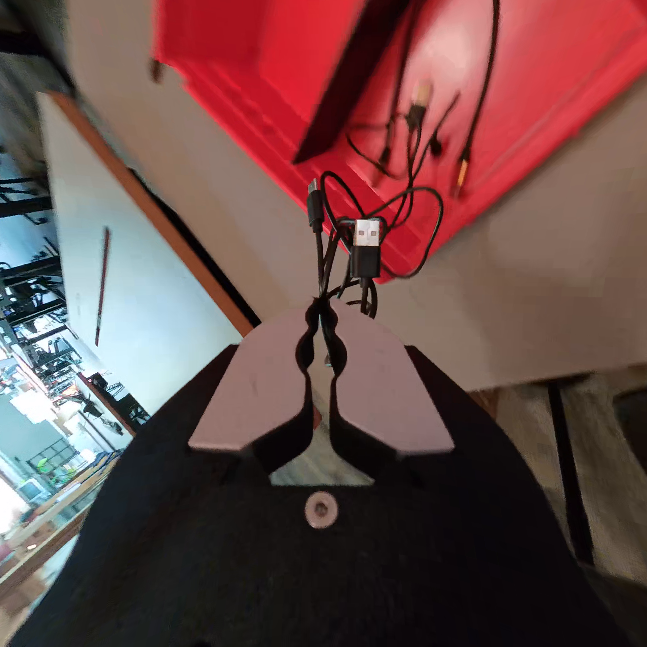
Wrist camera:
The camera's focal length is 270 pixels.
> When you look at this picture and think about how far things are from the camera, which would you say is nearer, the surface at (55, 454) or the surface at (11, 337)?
surface at (11, 337)
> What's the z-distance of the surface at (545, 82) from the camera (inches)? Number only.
7.8
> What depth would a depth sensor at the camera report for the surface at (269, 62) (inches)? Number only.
11.2
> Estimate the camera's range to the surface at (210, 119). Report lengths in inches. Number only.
14.2
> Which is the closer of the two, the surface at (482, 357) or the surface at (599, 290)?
surface at (599, 290)
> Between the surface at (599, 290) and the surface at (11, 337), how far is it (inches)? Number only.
194.6
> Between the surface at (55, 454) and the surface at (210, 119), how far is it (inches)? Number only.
256.0
